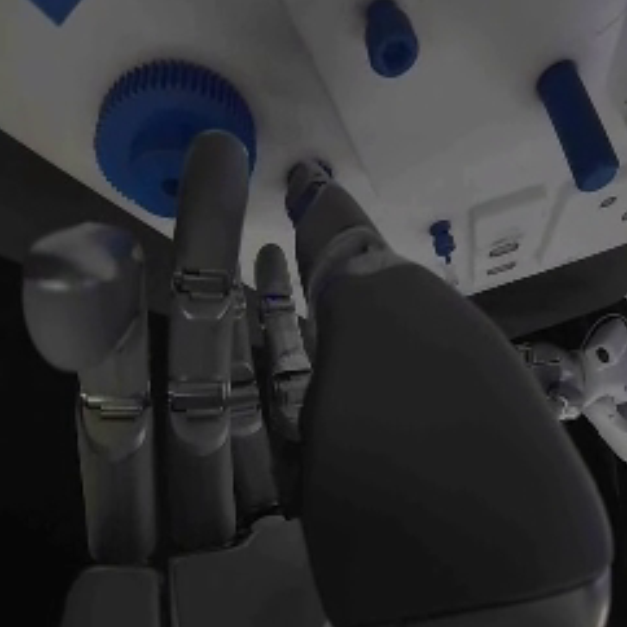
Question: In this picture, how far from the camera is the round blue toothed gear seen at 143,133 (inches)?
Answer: 4.2 in

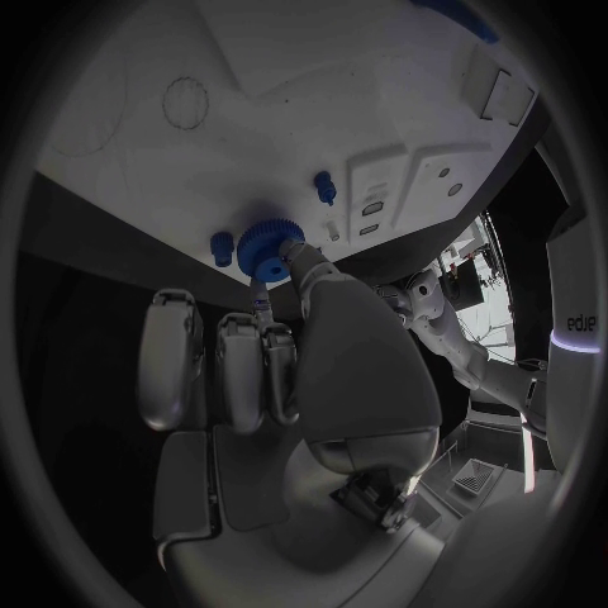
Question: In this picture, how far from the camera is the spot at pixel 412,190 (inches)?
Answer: 5.4 in

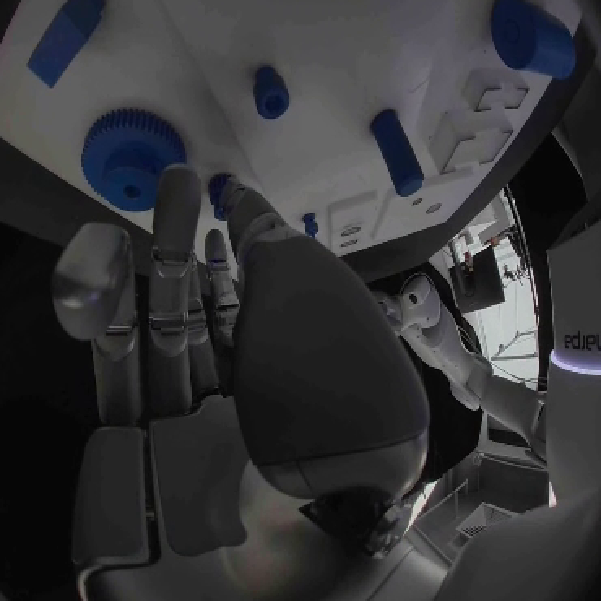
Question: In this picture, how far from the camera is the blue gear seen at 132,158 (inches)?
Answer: 2.9 in

